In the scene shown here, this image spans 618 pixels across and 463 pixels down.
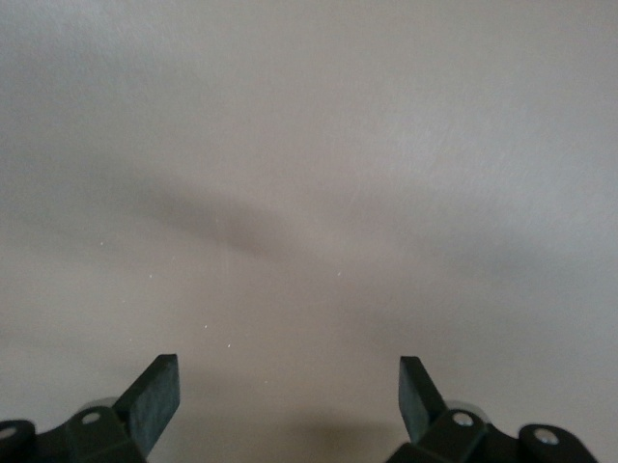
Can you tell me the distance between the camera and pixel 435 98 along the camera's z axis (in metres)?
0.261

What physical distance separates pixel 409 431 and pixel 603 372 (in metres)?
0.319

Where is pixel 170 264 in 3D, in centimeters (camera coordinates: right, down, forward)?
(-10.8, 2.2, 28.5)

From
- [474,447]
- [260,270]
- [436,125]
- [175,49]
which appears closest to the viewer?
[474,447]

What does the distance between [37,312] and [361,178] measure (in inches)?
10.68

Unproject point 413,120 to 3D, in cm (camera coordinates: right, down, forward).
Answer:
(7.2, -8.2, 26.4)

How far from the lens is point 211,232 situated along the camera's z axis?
0.280 metres

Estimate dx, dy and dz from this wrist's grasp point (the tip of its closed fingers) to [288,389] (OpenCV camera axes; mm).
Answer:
(-10, 72, 162)

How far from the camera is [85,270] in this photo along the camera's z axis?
28.2 centimetres

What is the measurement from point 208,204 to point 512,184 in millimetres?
229

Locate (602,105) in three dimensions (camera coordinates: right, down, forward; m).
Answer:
(0.211, -0.095, 0.269)

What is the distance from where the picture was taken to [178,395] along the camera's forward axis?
150 mm

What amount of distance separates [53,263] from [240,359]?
0.531 feet

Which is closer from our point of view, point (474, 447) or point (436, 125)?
point (474, 447)

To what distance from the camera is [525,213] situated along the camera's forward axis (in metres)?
0.291

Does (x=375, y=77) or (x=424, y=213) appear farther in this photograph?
(x=424, y=213)

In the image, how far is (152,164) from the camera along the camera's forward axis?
0.262m

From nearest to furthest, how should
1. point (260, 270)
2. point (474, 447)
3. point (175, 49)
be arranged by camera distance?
point (474, 447) < point (175, 49) < point (260, 270)

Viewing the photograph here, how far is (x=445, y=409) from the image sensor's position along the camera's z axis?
0.372 ft

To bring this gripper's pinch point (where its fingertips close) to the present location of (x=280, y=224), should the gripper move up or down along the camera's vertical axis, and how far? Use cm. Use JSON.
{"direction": "up", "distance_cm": 7.1}

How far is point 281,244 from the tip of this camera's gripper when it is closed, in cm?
13.4

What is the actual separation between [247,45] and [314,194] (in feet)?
0.356

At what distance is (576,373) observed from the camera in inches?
13.46

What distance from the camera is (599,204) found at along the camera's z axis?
292 millimetres

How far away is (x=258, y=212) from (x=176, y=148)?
73 mm

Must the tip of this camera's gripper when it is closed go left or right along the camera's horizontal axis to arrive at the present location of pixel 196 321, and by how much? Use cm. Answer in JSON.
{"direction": "left", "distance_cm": 8.3}

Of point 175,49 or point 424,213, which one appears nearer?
point 175,49
